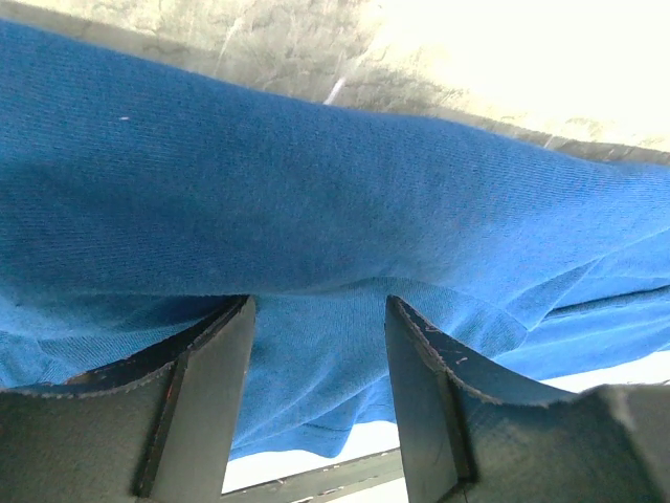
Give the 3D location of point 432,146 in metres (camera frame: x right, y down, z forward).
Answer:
(0.025, -0.027, 0.102)

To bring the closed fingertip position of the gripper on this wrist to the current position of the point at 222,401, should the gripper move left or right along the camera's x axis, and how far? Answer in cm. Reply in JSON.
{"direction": "left", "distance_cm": 2.5}

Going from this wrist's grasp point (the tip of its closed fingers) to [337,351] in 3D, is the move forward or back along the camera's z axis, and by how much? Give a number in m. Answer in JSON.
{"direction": "forward", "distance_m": 0.026}

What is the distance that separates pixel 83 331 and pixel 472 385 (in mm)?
101

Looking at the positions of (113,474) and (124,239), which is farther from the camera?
(124,239)

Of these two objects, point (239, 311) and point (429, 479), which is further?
point (239, 311)

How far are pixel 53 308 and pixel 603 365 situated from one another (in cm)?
42.6

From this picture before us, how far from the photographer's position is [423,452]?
3.42 inches

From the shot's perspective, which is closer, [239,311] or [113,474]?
[113,474]

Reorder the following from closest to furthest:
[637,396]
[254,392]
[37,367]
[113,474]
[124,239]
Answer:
[637,396]
[113,474]
[124,239]
[37,367]
[254,392]

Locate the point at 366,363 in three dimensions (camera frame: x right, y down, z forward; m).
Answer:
(0.015, 0.049, 0.186)

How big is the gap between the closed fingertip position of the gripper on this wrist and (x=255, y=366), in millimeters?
39

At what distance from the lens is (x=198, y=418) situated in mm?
94

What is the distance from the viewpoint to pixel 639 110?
14.5 cm

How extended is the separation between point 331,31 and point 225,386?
94 mm

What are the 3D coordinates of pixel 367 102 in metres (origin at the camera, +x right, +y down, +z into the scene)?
(0.009, -0.040, 0.107)

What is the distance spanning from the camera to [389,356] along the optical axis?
0.459 feet

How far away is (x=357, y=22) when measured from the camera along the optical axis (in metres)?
0.091

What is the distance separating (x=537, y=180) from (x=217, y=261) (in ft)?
0.310

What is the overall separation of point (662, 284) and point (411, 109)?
268 mm

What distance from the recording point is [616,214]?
0.150m

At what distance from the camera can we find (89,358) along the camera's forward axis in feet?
0.410

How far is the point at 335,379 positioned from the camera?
0.189 m

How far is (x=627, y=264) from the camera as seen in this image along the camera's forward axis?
22.4 cm

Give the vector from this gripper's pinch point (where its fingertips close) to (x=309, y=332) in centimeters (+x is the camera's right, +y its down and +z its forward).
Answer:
(-0.3, 1.3, 1.1)

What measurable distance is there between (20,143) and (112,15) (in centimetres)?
2.9

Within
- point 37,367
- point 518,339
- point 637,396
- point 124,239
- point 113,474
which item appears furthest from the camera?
point 518,339
